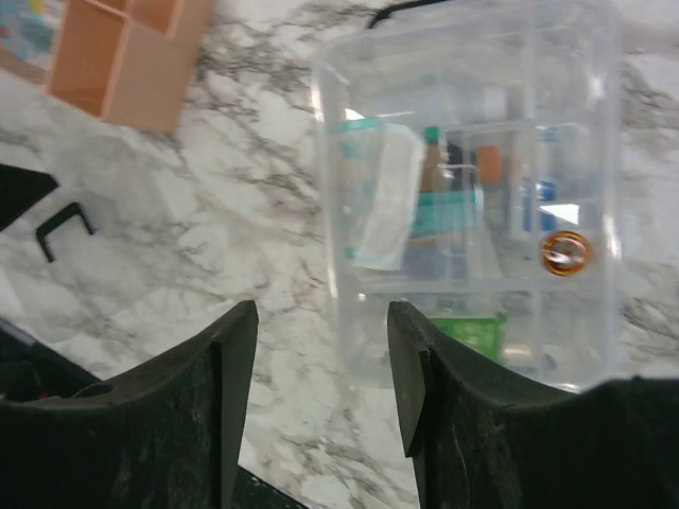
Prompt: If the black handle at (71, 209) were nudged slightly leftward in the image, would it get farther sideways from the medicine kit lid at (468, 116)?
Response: Yes

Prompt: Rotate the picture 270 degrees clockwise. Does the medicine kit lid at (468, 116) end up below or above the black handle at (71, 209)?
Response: Above

